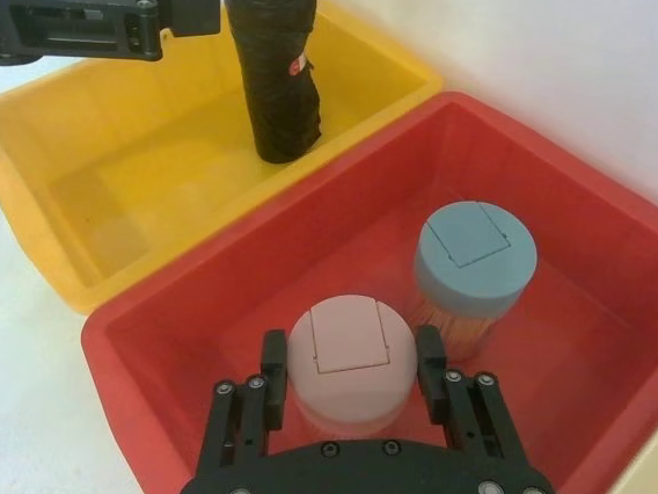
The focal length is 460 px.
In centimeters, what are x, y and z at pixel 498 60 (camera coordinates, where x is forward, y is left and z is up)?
(27.3, -10.3, 11.3)

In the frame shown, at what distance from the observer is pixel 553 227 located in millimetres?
263

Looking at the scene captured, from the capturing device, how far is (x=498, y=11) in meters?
0.257

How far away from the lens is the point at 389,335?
16.8 centimetres

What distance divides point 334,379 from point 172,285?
0.094m

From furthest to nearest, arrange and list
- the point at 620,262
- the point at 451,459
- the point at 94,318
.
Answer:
the point at 620,262
the point at 94,318
the point at 451,459

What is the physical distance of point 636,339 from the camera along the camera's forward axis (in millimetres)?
251

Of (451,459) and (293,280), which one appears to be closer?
(451,459)

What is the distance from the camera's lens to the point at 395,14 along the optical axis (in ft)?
1.030

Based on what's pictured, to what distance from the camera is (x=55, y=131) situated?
0.305 meters

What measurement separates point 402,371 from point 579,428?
0.445 ft

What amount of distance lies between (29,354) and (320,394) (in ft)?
0.681

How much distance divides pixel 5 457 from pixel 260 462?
0.215 meters

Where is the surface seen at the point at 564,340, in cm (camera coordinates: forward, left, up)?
(25.4, -13.3, -5.3)

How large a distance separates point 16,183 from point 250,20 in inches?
5.96

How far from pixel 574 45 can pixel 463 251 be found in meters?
0.137

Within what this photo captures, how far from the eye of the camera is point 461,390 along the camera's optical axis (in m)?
0.145

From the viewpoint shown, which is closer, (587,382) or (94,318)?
(94,318)

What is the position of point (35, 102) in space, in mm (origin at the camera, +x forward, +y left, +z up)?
(287, 186, 92)

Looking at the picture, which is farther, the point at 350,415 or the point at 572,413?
the point at 572,413

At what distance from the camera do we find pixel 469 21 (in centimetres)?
27.5

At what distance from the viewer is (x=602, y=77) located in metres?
0.232

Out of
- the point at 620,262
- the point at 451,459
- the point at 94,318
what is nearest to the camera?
the point at 451,459
